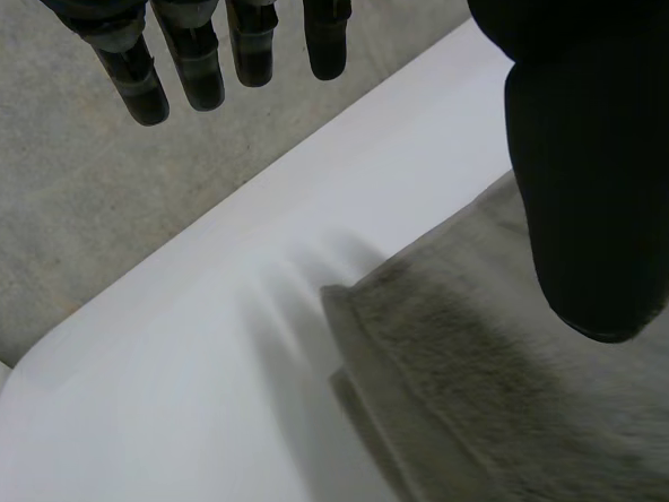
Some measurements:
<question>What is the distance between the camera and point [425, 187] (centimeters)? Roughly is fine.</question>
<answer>30 cm</answer>
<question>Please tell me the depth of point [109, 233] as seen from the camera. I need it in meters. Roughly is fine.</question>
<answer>0.51 m</answer>
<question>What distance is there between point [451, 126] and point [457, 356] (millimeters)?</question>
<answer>224 mm</answer>
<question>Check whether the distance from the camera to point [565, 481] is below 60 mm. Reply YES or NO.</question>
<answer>NO</answer>
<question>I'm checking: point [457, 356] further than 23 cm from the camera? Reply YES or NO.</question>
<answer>NO</answer>
